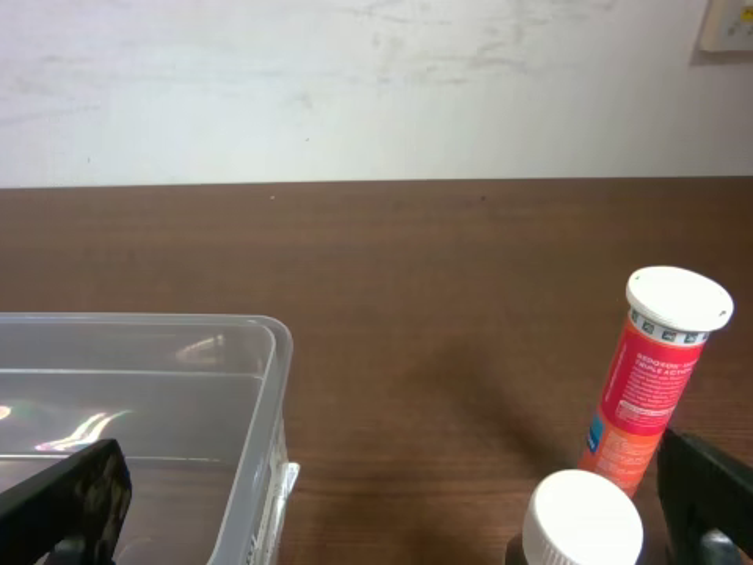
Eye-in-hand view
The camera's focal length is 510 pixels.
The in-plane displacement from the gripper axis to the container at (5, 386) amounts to 182 millimetres to the left and 80 millimetres down.
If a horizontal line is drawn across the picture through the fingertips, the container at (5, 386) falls above it.
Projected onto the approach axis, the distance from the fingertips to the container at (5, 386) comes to 132 millimetres.
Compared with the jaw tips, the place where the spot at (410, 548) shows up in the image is lower.
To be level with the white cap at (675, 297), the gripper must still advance 86 millimetres.
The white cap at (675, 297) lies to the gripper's right.
